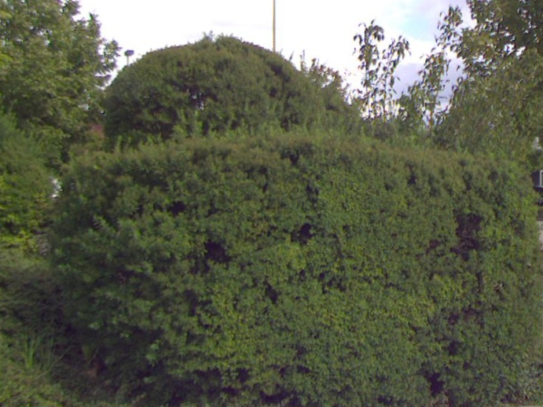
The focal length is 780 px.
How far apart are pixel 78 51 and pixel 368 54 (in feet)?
58.2

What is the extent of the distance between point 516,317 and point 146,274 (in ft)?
20.4

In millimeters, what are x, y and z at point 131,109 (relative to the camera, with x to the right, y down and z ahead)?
(-894, -583, 5107)

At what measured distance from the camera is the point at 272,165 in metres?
3.67

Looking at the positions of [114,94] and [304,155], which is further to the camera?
[114,94]

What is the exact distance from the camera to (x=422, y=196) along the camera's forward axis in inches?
160

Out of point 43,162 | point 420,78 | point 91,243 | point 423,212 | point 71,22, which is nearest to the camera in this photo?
point 91,243

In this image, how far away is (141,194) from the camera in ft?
11.4

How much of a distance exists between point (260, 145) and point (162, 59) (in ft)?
5.31

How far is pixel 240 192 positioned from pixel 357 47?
10.2 ft

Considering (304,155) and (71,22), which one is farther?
(71,22)

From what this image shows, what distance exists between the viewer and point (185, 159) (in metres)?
3.48

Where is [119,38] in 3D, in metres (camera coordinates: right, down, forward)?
(-4.39, -4.61, 23.04)

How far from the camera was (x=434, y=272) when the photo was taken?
4.25 m

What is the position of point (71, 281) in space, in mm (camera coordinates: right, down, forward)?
(-909, 342, 3671)

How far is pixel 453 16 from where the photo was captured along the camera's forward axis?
21.8 ft

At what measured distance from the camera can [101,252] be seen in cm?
347

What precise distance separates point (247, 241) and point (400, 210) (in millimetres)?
883

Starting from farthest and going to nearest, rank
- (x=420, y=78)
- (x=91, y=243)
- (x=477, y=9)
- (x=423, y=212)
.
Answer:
(x=420, y=78) → (x=477, y=9) → (x=423, y=212) → (x=91, y=243)

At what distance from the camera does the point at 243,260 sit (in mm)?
3545

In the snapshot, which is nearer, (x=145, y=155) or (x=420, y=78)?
(x=145, y=155)

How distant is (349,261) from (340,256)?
0.16 ft

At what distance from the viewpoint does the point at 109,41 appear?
901 inches
